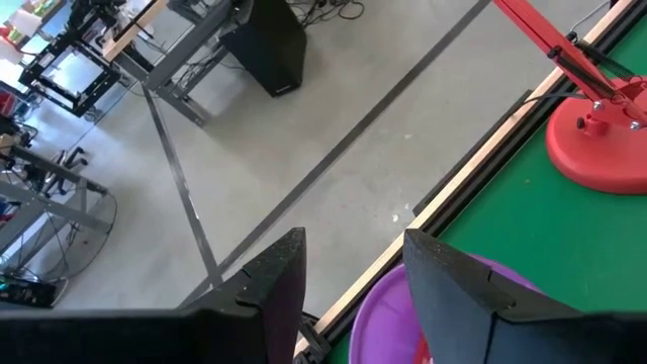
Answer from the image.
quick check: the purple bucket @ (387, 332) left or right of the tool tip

Right.

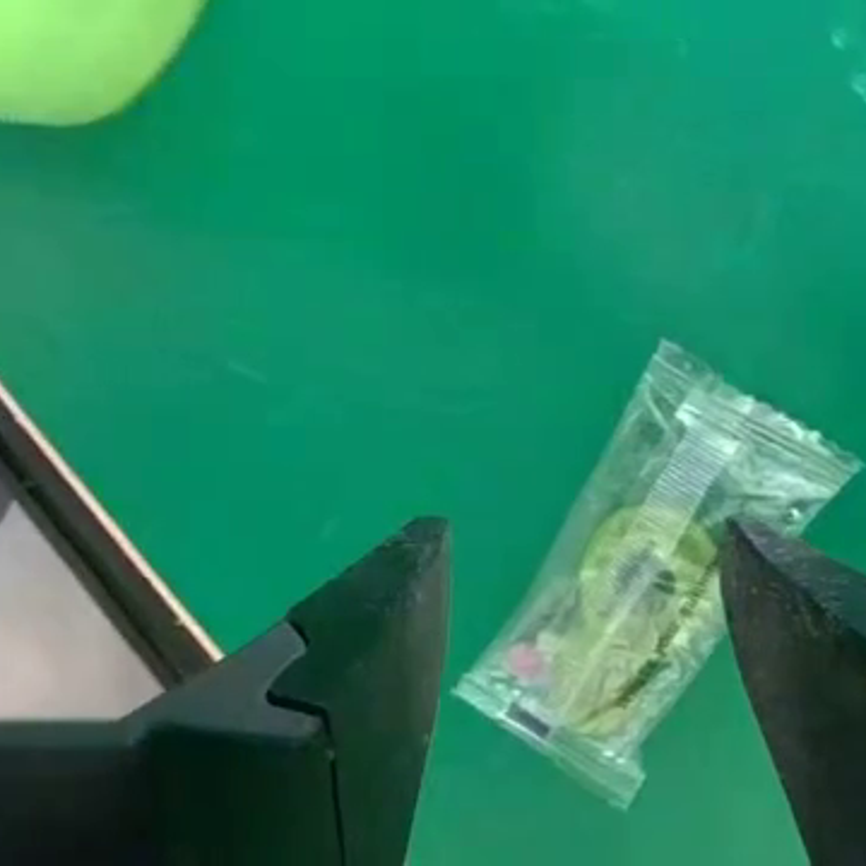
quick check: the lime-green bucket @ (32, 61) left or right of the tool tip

Left.

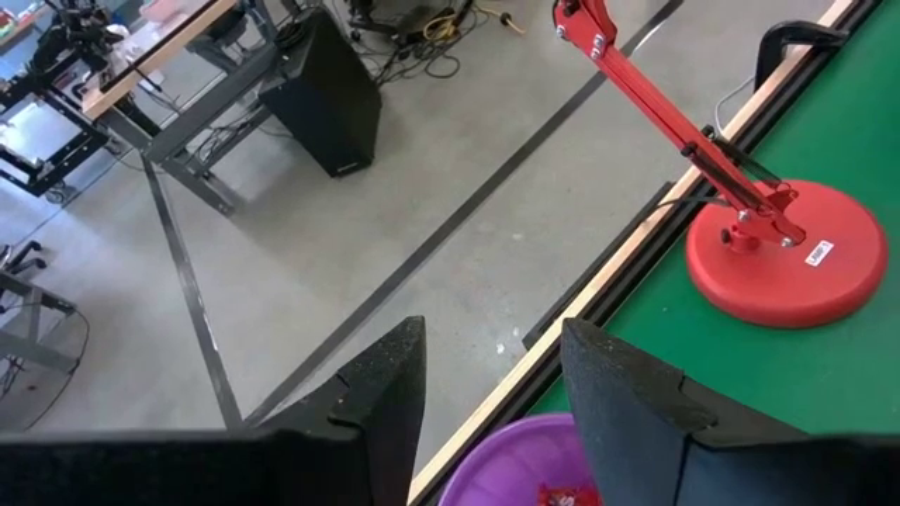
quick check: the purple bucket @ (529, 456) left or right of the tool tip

Right.

